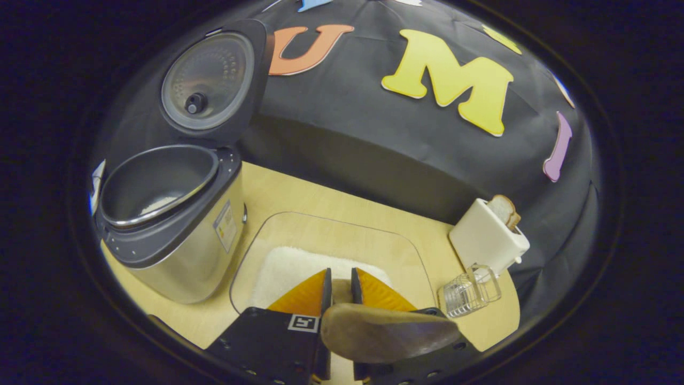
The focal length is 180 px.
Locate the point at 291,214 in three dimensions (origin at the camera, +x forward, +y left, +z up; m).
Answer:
(0.385, 0.104, -0.016)

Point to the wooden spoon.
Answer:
[387,332]

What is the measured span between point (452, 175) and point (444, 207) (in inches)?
5.02

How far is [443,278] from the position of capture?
309 mm

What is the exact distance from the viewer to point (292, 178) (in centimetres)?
51.7

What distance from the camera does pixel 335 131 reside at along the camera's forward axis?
0.424 m

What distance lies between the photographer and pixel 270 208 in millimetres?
384

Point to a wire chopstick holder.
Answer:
[470,292]

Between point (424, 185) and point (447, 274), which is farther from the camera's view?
point (424, 185)

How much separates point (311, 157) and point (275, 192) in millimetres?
162

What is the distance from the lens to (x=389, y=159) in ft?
1.412

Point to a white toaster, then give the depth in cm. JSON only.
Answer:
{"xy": [486, 235], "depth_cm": 29.2}

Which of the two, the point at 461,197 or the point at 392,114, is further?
the point at 461,197

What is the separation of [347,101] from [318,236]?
1.239 feet

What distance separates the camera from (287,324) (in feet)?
0.203

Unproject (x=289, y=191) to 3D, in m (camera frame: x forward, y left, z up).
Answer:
(0.462, 0.132, 0.053)

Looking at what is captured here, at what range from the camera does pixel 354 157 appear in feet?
1.506

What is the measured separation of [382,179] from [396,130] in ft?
0.537

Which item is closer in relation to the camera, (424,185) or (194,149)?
(194,149)

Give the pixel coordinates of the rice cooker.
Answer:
(176,235)

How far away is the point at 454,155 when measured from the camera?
35.6 centimetres
